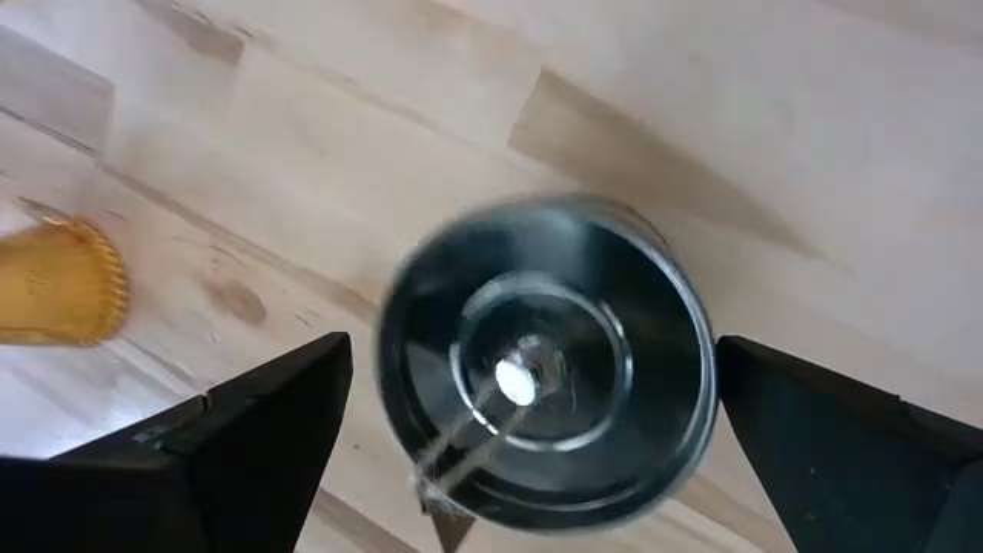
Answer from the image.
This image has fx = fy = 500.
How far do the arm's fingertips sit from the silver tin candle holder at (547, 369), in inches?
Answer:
around 0.7 in
